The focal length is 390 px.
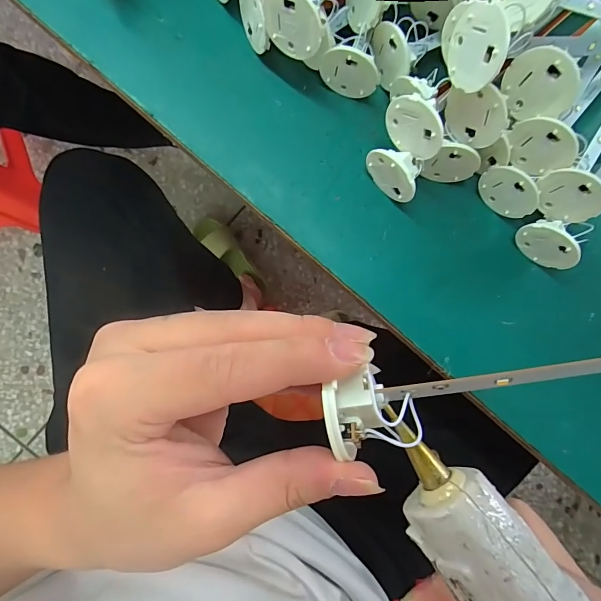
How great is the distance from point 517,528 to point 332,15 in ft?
0.960

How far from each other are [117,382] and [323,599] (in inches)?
10.74

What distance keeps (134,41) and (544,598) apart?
354 millimetres

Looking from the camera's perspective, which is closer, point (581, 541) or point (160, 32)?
point (160, 32)

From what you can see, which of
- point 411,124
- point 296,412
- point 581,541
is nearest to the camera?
point 411,124

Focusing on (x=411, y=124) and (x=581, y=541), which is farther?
(x=581, y=541)

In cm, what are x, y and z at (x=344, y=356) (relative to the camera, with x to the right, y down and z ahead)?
(1.3, 1.7, 11.9)

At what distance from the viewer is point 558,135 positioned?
0.219 m

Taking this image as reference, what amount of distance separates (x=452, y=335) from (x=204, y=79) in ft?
0.803

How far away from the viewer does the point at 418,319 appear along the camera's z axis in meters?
0.267

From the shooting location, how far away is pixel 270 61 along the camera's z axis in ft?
0.879

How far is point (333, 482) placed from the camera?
0.122 m

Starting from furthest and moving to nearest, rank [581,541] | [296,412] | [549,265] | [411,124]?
1. [581,541]
2. [296,412]
3. [549,265]
4. [411,124]

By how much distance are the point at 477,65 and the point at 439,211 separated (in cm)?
9.2

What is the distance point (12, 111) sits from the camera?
1.973ft

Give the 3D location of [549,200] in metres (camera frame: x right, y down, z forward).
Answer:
(0.155, -0.062, 0.243)

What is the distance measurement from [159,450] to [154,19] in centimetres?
28.8

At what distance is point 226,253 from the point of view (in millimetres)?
972

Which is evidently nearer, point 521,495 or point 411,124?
point 411,124

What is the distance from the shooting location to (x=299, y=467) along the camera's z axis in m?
0.126

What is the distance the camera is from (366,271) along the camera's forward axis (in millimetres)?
268

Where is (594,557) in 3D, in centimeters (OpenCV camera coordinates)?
(77.9, 68.1, 103.7)

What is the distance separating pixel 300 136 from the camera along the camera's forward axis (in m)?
0.268
